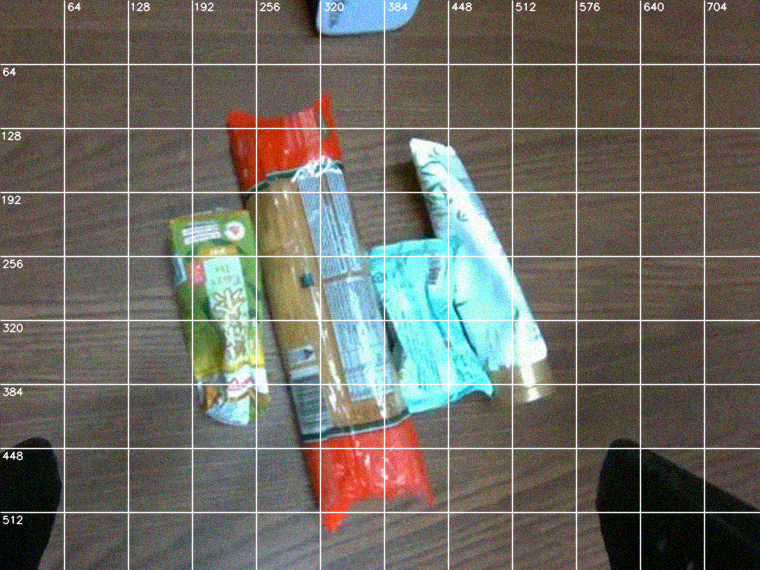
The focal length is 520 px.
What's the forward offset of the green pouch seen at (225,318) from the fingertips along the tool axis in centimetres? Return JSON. {"answer_cm": 21.3}
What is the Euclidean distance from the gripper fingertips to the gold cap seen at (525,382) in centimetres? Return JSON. {"answer_cm": 31.4}
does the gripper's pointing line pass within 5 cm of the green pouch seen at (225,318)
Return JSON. {"answer": false}
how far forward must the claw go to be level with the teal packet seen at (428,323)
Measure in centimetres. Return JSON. {"answer_cm": 25.5}
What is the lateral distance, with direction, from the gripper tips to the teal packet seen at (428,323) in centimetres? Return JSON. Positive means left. {"left_cm": -7.9}
